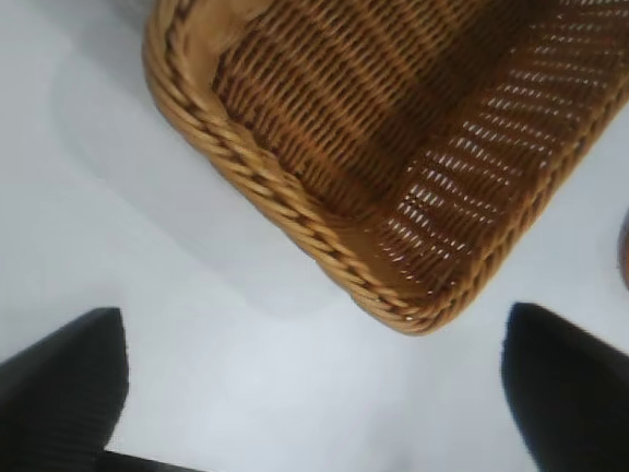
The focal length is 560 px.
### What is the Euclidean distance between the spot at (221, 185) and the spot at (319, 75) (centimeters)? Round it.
~8 cm

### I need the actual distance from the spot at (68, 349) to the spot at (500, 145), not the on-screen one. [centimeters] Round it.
~27 cm

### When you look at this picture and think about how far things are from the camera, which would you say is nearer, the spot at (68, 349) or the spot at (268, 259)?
The spot at (68, 349)

